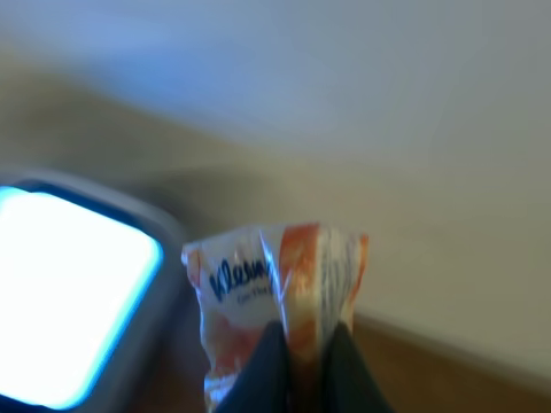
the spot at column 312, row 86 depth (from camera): 160mm
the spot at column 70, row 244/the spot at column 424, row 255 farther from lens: the spot at column 424, row 255
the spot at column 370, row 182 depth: 186mm
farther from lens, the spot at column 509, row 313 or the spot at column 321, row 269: the spot at column 509, row 313
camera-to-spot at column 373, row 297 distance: 256mm
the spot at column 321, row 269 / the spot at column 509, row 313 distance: 206mm
